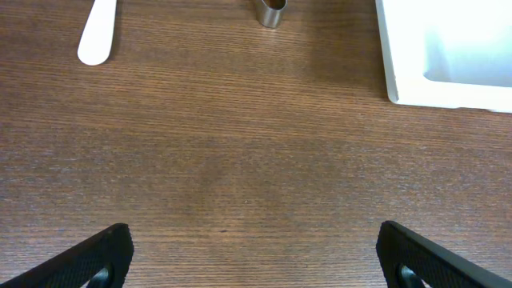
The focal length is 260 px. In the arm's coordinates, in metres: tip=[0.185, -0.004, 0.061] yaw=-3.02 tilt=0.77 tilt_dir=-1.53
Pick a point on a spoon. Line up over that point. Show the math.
Spoon: at (94, 46)
Spot straight below the gripper: (245, 233)
Offset right in the picture ≈ -0.116 m
Offset up in the picture ≈ 0.130 m
Picture right, in the arm's axes = (cos(yaw), sin(yaw)) = (cos(-3.02), sin(-3.02)) = (-0.993, -0.121)
Picture up, in the arm's axes = (-sin(yaw), cos(yaw)) = (0.121, -0.993)
Move = offset right × picture right + offset up × picture up = -0.116 × (-0.993, -0.121) + 0.130 × (0.121, -0.993) = (0.131, -0.115) m
Target = tip + move = (0.185, -0.004) + (0.131, -0.115) = (0.316, -0.119) m
Distance to move = √(0.131² + (-0.115)²) = 0.174 m
Lined up to begin with (within 0.02 m)? 0.174 ≥ 0.02, so no
